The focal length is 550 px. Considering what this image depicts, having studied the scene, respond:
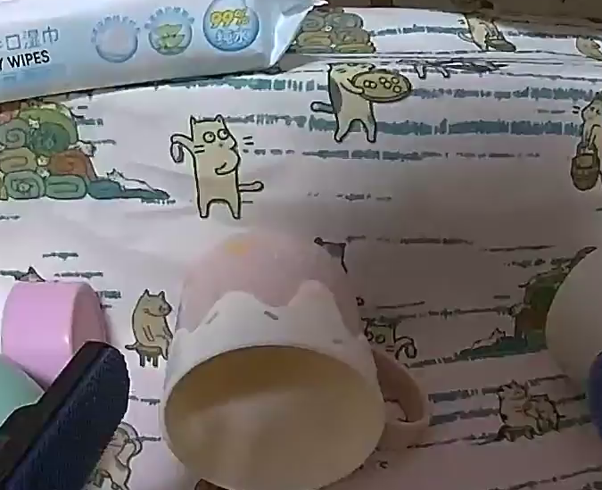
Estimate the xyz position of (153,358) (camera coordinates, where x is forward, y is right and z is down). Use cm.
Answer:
(28.7, -8.0, 6.2)

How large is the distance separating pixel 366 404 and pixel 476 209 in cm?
12.6

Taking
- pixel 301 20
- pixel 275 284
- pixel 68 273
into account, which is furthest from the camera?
pixel 68 273

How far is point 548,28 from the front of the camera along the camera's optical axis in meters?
0.323

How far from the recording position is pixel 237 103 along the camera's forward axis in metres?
0.236

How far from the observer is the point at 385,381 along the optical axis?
0.852 feet

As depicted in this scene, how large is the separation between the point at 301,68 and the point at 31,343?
6.85 inches

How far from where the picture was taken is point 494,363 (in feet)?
0.911

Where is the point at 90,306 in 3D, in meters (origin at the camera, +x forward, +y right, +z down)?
(0.251, -0.102, 0.031)

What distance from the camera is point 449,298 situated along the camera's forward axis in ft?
0.958

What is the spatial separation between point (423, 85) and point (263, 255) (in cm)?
10.6

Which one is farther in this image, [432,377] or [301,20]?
[432,377]

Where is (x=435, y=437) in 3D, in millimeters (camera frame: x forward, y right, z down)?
(233, 59, 89)

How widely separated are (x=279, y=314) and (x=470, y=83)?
0.143m

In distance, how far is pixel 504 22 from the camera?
32.5 cm

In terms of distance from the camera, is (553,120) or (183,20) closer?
(183,20)

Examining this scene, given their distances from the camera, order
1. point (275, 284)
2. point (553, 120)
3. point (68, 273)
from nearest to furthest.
point (275, 284)
point (553, 120)
point (68, 273)

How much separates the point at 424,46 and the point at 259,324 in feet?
0.697

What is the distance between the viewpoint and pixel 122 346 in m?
0.287

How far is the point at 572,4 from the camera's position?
37.1 cm

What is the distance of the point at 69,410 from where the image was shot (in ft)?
0.295

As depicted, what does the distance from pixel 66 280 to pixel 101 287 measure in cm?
2.0
